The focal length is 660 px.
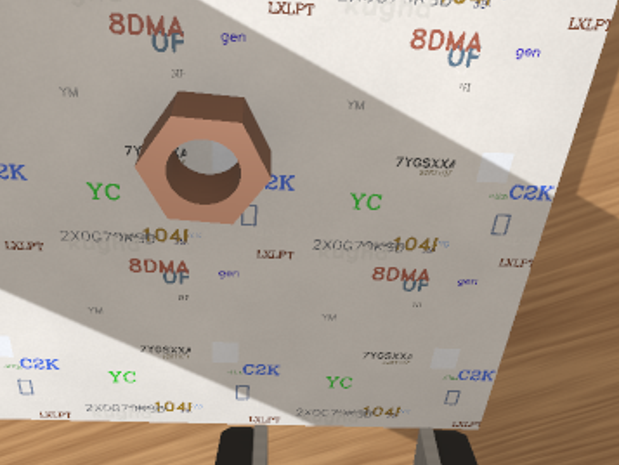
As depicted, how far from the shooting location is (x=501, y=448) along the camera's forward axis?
0.24 meters

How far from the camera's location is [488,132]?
0.506 ft

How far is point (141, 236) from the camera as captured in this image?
166 mm

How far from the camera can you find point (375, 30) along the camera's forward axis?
13.9 centimetres

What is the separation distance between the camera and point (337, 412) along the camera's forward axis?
208 mm

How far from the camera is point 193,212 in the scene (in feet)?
0.48

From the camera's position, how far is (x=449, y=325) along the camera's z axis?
0.19 meters
